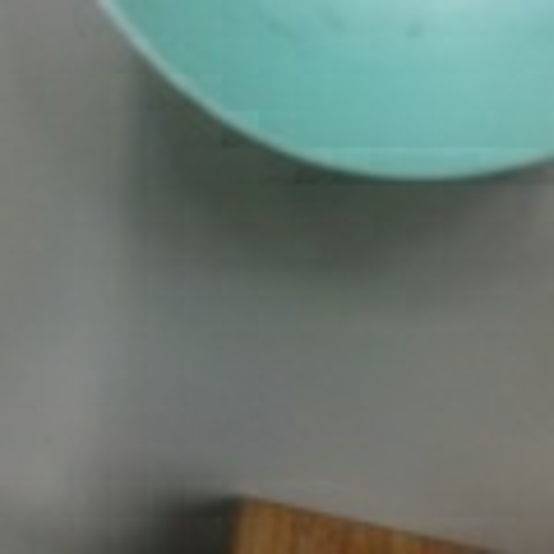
The estimated depth of the point at <251, 500> from the camera is 8.5 inches.
The camera is separated from the point at <6, 274> by 7.5 inches.
The depth of the point at <362, 228> is 7.1 inches.
Relative to the camera, the point at <71, 343> sits at a depth of 7.8 inches.
The point at <237, 463> is at a depth of 8.3 inches.
Taking depth into account, the point at <71, 343> and the point at <251, 500> are 2.8 inches apart.
